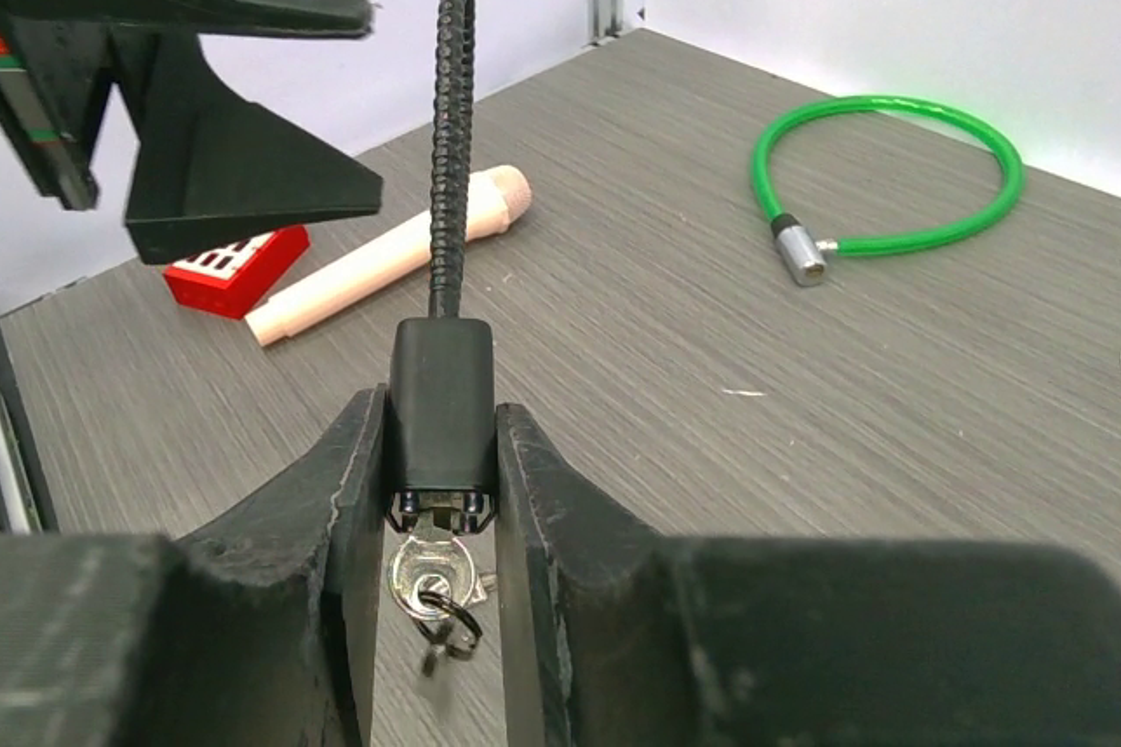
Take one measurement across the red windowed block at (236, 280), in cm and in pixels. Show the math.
Real span ≈ 9.3 cm
Edge pixels: (175, 298), (293, 264)
Apparent span = √((293 - 175)² + (298 - 264)²) = 123 px
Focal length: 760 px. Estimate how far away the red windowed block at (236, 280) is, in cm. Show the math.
Depth = focal length · real span / apparent span = 760 · 9.3 / 123 = 57.5 cm
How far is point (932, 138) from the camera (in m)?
0.602
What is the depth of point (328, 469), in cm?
10.4
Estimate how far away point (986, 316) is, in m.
0.462
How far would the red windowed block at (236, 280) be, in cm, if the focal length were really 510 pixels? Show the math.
Depth = focal length · real span / apparent span = 510 · 9.3 / 123 = 38.6 cm
